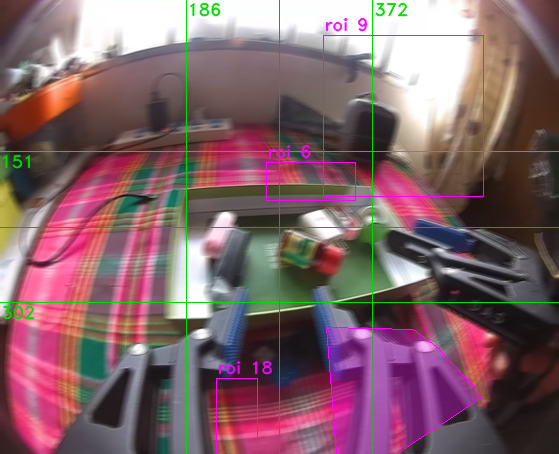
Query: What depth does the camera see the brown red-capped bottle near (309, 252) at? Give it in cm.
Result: 18.8
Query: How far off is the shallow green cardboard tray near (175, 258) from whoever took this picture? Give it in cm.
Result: 16.2
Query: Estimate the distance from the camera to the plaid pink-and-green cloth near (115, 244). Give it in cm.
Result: 19.2
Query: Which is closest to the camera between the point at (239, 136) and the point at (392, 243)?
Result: point at (392, 243)
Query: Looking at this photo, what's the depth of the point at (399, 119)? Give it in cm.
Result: 53.5
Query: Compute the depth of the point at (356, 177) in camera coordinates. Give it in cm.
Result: 36.3
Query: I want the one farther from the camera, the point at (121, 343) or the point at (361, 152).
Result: point at (361, 152)
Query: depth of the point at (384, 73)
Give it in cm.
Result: 42.5
